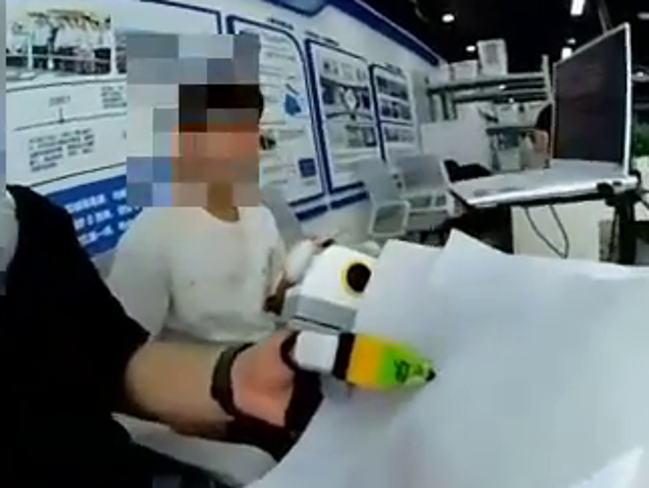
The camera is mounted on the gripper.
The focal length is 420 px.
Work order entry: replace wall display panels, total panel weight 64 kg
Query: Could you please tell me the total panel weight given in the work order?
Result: 64 kg
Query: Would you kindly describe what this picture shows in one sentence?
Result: In an indoor space with posters on the wall, a person with a pixelated face sits behind an arm with a dark wristband, a brightly coloured object and large white sheets, with a screen on a stand to the right.
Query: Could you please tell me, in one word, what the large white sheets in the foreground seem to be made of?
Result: Paper
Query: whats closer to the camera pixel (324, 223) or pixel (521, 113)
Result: pixel (324, 223)
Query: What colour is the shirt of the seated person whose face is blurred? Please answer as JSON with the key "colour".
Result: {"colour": "white"}
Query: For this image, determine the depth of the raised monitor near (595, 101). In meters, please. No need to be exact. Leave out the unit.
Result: 0.6
